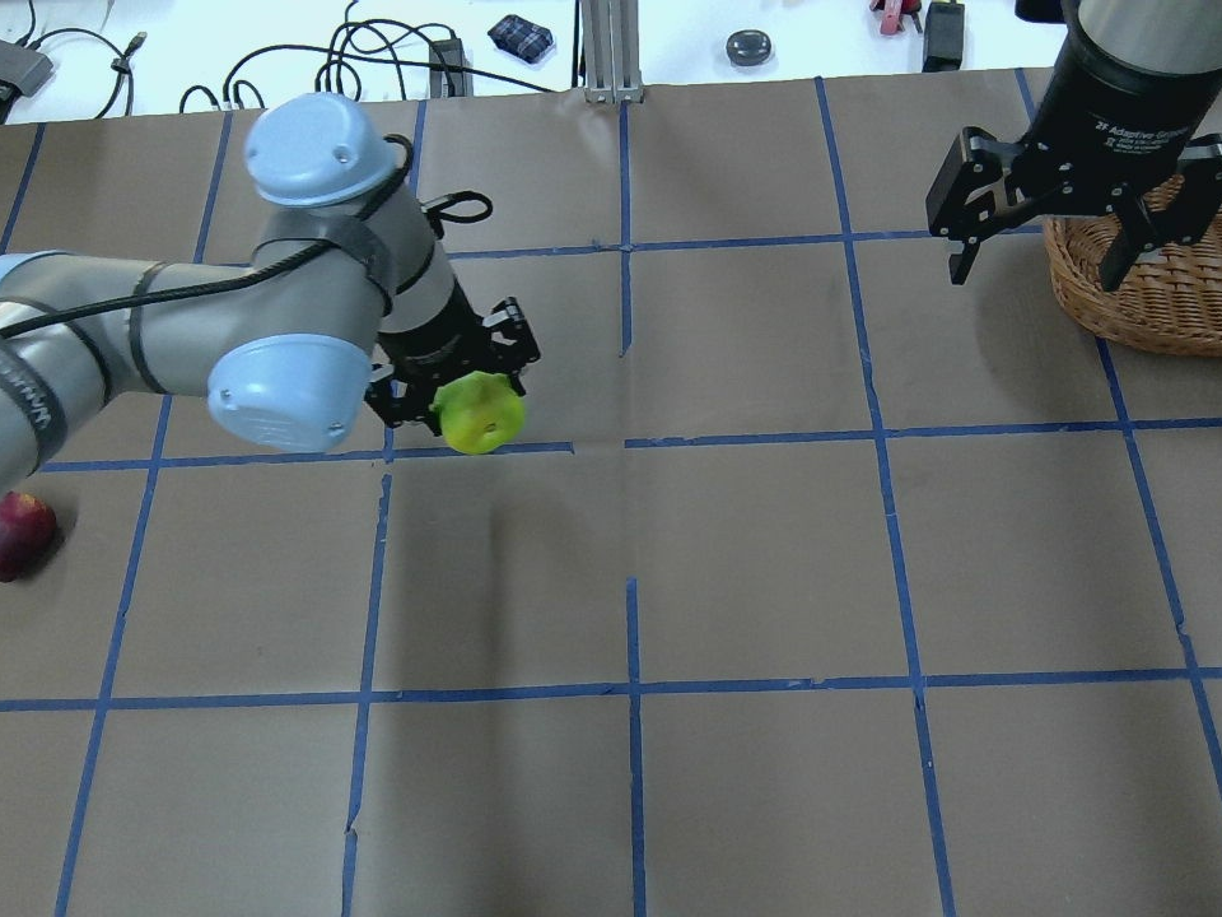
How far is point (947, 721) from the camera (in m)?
0.760
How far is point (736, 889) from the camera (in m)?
0.713
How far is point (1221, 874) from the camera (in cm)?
70.1
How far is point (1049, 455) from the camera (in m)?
0.857
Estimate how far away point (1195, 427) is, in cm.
86.0
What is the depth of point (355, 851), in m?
0.742
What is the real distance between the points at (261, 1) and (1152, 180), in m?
1.254
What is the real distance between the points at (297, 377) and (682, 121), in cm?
73.3
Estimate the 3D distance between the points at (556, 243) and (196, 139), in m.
0.482
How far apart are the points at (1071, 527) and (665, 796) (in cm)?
44.9
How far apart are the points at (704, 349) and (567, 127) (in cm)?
34.1
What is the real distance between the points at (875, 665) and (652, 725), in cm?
20.2
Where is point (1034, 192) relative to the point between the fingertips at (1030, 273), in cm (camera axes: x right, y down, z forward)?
-3.3, -2.9, -7.3
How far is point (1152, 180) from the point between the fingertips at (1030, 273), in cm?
9.6
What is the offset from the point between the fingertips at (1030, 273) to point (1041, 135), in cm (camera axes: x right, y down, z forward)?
-4.5, -4.8, -10.7
